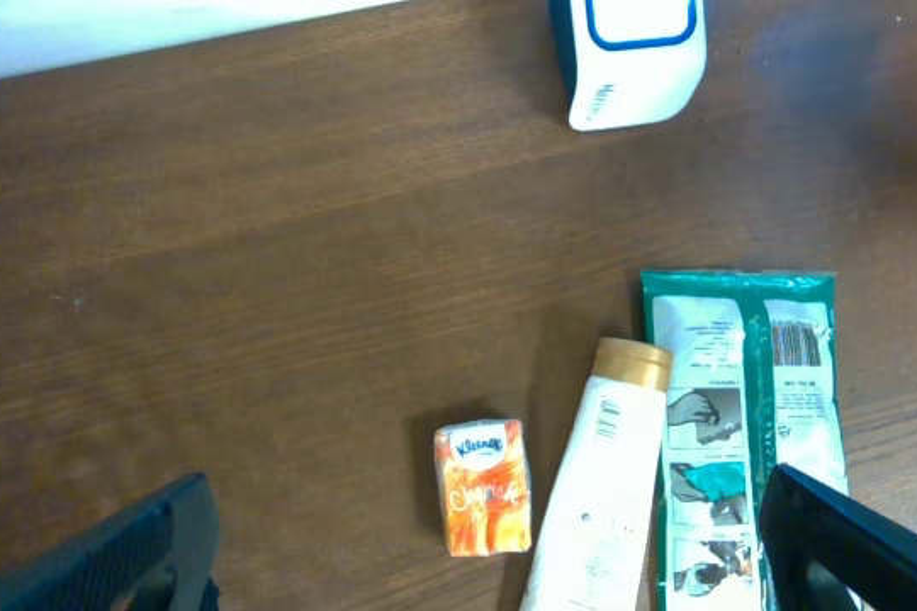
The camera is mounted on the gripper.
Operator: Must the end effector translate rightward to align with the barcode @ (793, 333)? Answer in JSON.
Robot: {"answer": true}
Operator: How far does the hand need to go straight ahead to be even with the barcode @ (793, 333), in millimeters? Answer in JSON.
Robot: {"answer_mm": 261}
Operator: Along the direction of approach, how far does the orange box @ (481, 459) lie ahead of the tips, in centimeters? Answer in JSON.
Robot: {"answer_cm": 19.1}
